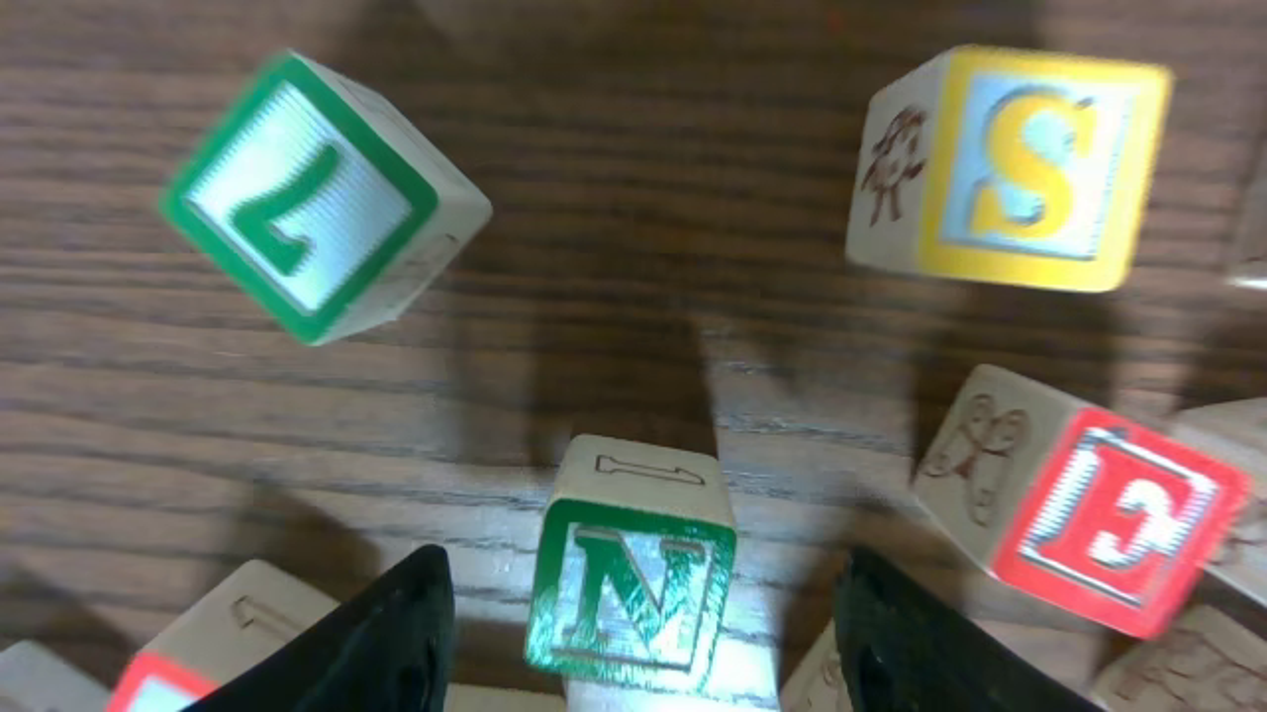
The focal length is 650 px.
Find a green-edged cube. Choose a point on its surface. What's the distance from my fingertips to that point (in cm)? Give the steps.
Where the fingertips would meet: pixel (632, 584), depth ≈ 9.5 cm
Green-edged cube: pixel (636, 554), depth ≈ 9.7 cm
Ahead = object depth − fingertip depth = 9.7 − 9.5 = 0.2 cm
Right of the fingertips ≈ 0.1 cm
Down from the fingertips ≈ -0.4 cm
Total distance = √(ahead² + right² + down²) = √(0.2² + 0.1² + (-0.4)²) = 0.5 cm
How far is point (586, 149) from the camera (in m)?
0.116
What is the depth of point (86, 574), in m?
0.133
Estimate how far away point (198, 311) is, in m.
0.122
